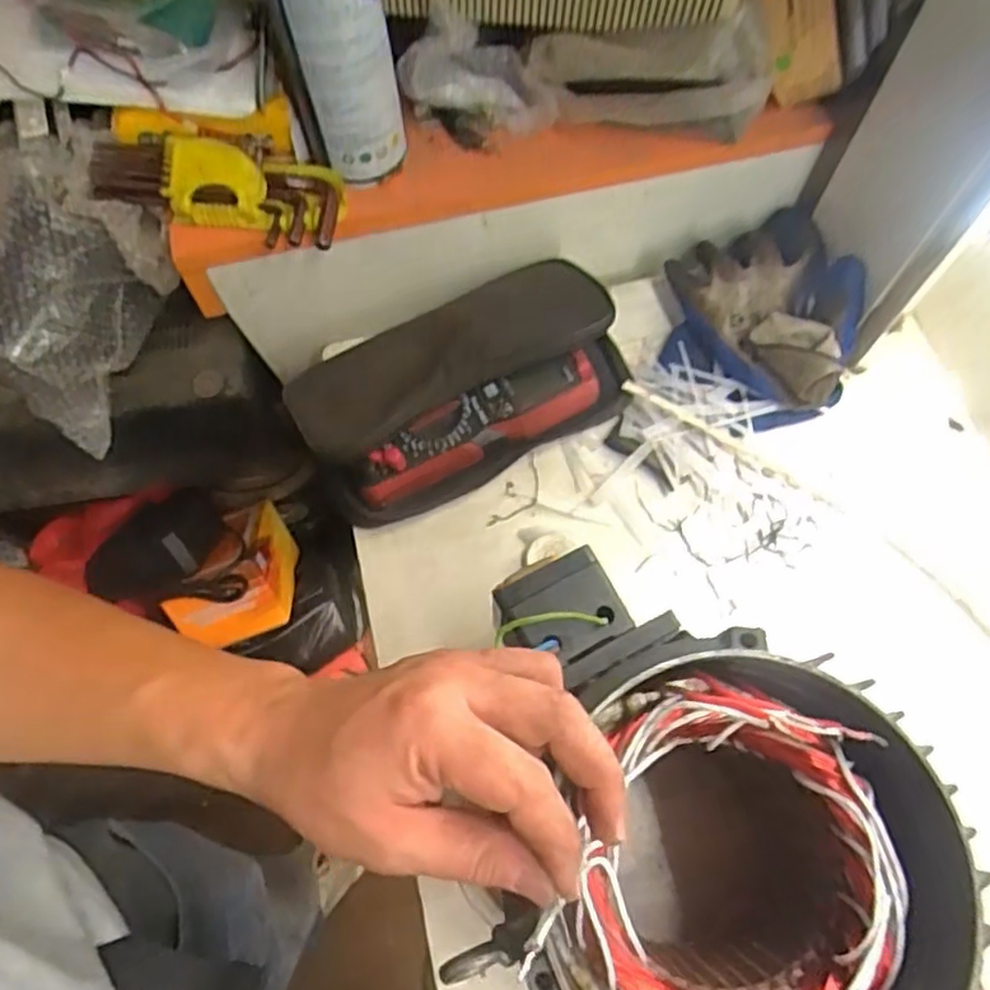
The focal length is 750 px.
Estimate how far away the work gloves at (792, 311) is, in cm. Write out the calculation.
Endpoints: (774, 210), (774, 428)
True span ≈ 16.3 cm
Apparent span = 428 - 210 = 218 px
Depth = focal length * true span / apparent span = 750 * 16.3 / 218 = 56.1 cm
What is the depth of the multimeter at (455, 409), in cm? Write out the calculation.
Endpoints: (312, 453), (614, 308)
True span ≈ 23.9 cm
Apparent span = sqrt((614 - 312)^2 + (453 - 308)^2) = 335 px
Depth = focal length * true span / apparent span = 750 * 23.9 / 335 = 53.5 cm
